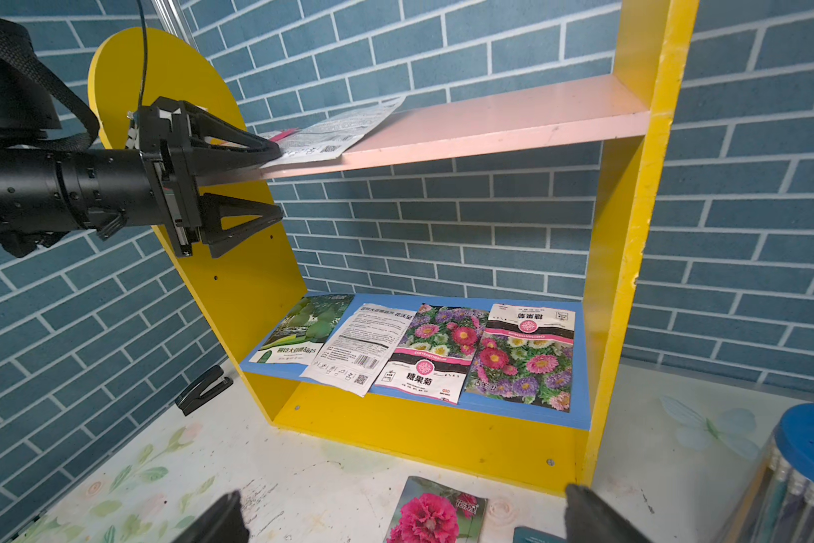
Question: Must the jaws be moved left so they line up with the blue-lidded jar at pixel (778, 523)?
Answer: No

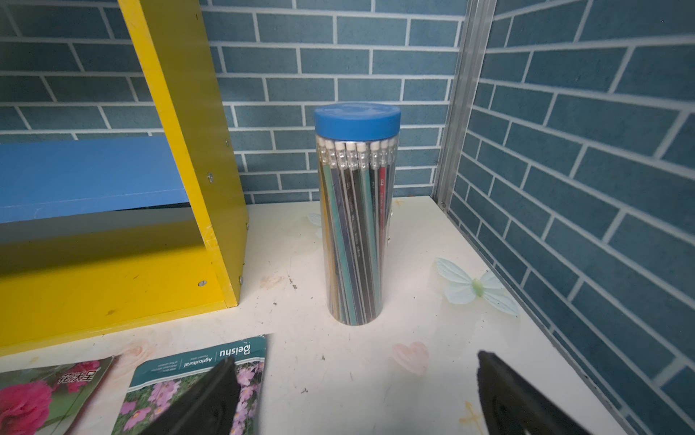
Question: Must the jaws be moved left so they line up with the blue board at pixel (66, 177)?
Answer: Yes

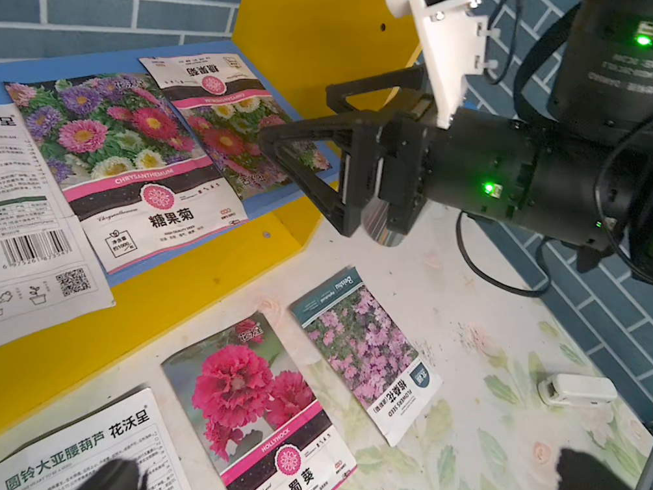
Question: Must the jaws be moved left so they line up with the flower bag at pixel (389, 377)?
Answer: No

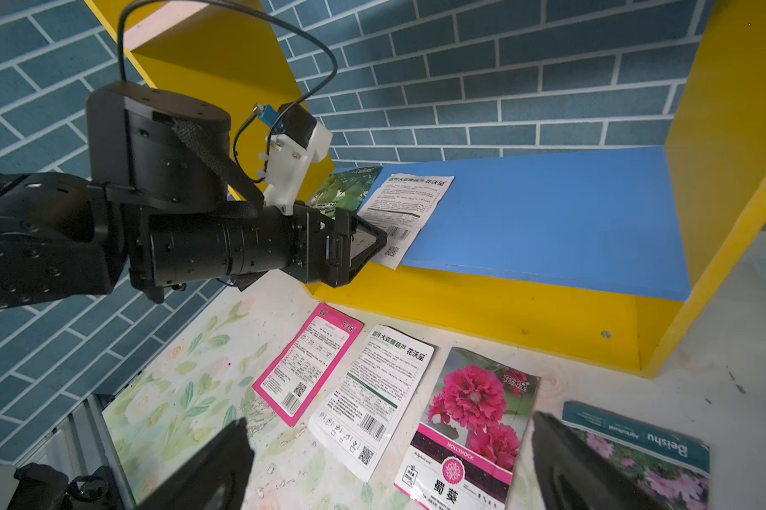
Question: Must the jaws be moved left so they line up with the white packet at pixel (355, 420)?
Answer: Yes

